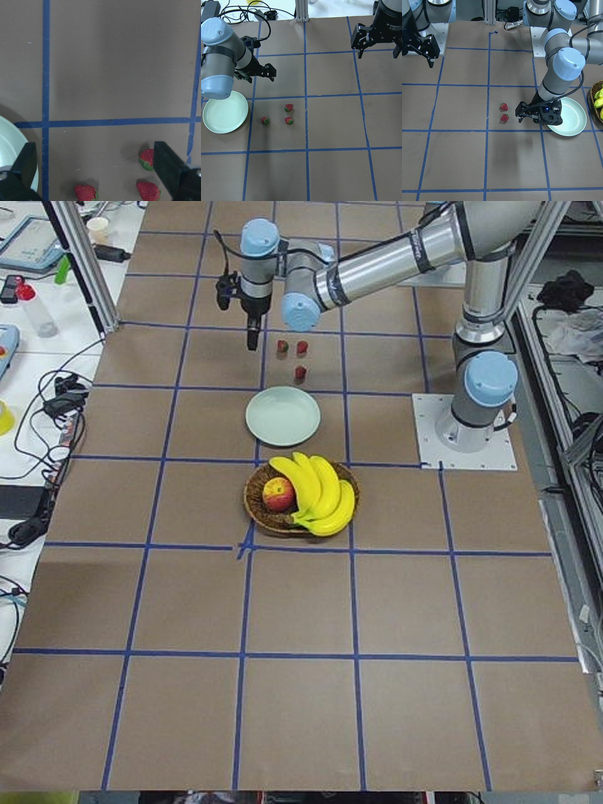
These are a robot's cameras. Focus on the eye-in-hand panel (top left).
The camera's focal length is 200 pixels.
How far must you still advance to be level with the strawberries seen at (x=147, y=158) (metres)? 0.125
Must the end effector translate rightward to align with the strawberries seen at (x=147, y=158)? yes
